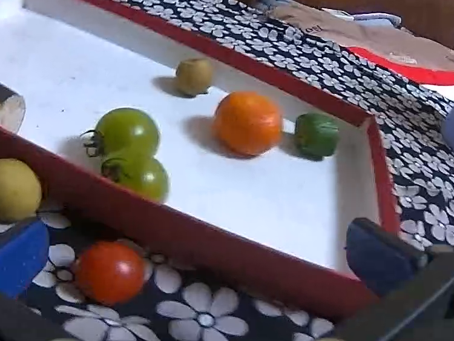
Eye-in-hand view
If the small olive-yellow fruit near column 194, row 77 and the round yellow fruit near column 9, row 189 were both pushed leftward across the camera's view, which of the small olive-yellow fruit near column 194, row 77 or the round yellow fruit near column 9, row 189 would be in the lead?
the round yellow fruit
After a left-right mirror of this image, would the glossy red tomato near column 111, row 271 sit in the left or right half?
right
Looking from the bottom of the picture upward, is the small green fruit near column 317, row 135 seen later than the small olive-yellow fruit near column 194, row 77?
no
Treated as a south-up map, would the small olive-yellow fruit near column 194, row 77 lie to the north of the small green fruit near column 317, row 135?
no
Assuming the small green fruit near column 317, row 135 and the glossy red tomato near column 111, row 271 were identical in real size, which would cover fewer pixels, the glossy red tomato near column 111, row 271 or the small green fruit near column 317, row 135?
the small green fruit
If every pixel's y is replaced by the image height minus y, which side of the small olive-yellow fruit near column 194, row 77 does the glossy red tomato near column 111, row 271 land on, left or right?
left
